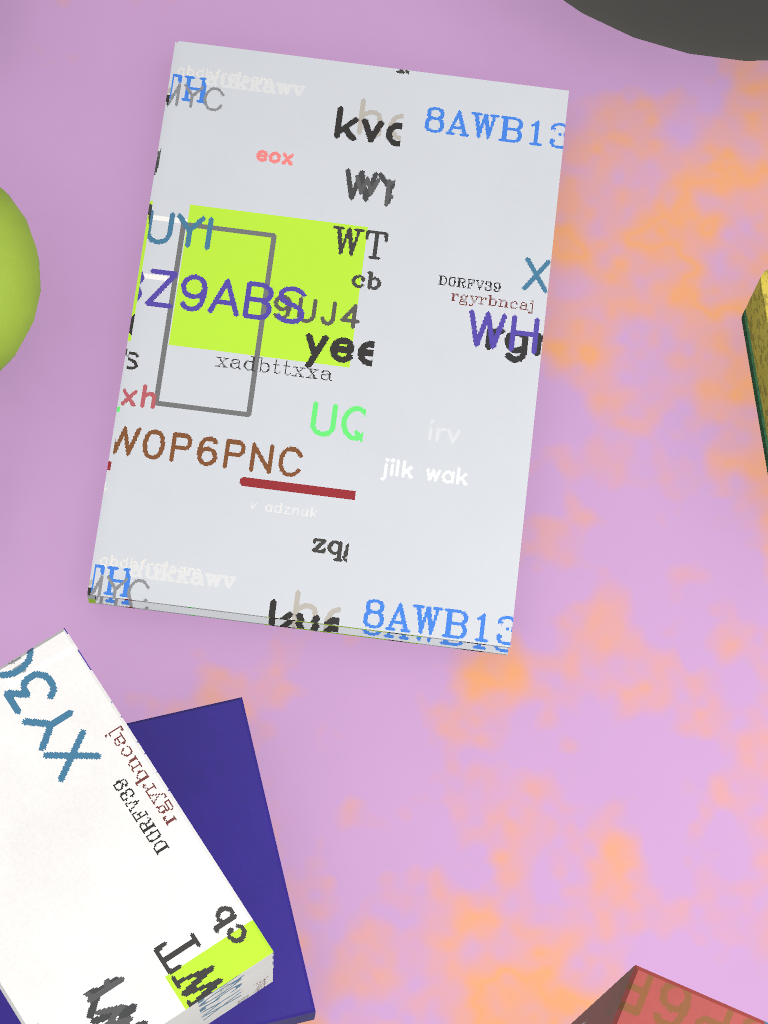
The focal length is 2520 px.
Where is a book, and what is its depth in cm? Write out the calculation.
Position in the image: (334, 350)
Edges: (297, 628), (369, 65)
Apparent span = sqrt((369 - 297)^2 + (628 - 65)^2) = 568 px
Actual span: about 17.2 cm
Distance = focal length * actual span / apparent span = 2520 * 17.2 / 568 = 76.3 cm
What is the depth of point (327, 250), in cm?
73.4
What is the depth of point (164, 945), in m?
0.60
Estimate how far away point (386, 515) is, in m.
0.71
